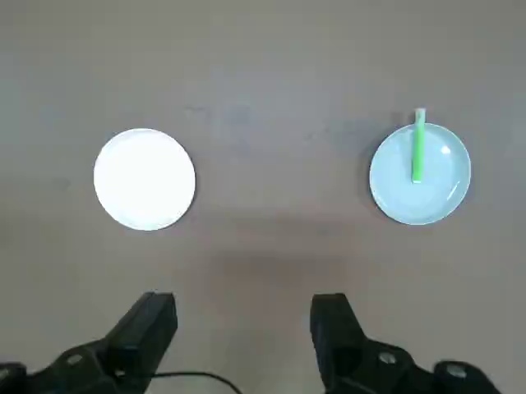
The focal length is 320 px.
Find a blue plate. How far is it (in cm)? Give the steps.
Location: (424, 203)
Opposite edges: (370, 174), (470, 174)
Size in pixels = 470 - 370 = 100 px
True size ≈ 18.6 cm
Distance from the camera = focal length · true size / size in pixels = 320 · 18.6 / 100 = 59.5 cm
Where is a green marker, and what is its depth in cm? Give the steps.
Location: (417, 176)
Opposite edges: (417, 182), (420, 109)
Size in pixels = √((420 - 417)² + (182 - 109)²) = 73 px
True size ≈ 13.2 cm
Distance from the camera = focal length · true size / size in pixels = 320 · 13.2 / 73 = 57.9 cm
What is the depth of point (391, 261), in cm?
61.0
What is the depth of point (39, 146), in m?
0.580
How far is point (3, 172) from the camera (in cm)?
58.5
